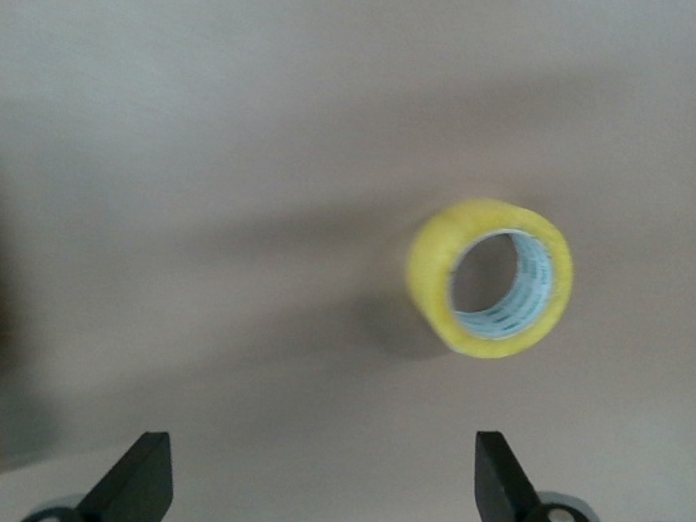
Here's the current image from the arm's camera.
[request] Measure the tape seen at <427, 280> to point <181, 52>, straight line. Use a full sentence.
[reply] The actual distance between the tape seen at <427, 280> and point <181, 52> is close to 0.220m.
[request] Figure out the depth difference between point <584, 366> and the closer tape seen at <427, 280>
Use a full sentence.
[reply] The front-to-back separation from the tape seen at <427, 280> back to point <584, 366> is 0.079m.
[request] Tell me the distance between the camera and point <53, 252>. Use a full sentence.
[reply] Along the camera's viewing axis, point <53, 252> is 0.337m out.
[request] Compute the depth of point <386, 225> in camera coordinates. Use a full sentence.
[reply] The range from the camera to point <386, 225> is 0.376m.
